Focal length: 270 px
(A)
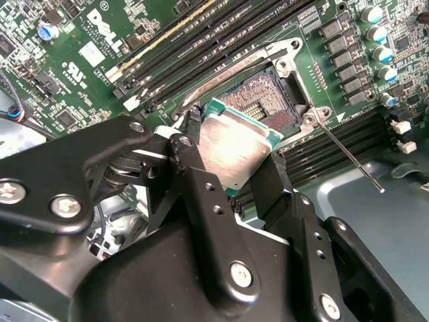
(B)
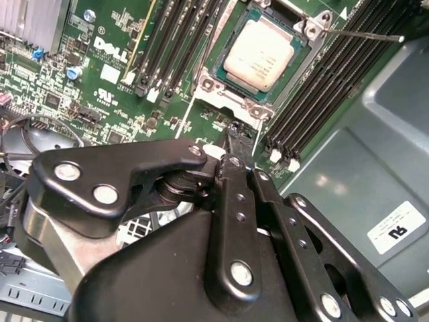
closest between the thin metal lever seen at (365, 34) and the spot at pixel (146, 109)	The thin metal lever seen at (365, 34)
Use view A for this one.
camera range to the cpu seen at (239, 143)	14.4 centimeters
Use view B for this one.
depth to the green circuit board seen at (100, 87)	21.6 centimeters
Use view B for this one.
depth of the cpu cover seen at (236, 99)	21.5 centimeters
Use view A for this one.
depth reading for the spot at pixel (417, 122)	19.9 centimeters
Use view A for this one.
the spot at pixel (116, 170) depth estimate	10.2 centimeters
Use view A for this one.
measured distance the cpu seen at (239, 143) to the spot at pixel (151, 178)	5.6 centimeters
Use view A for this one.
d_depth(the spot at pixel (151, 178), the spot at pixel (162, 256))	4.4 centimeters
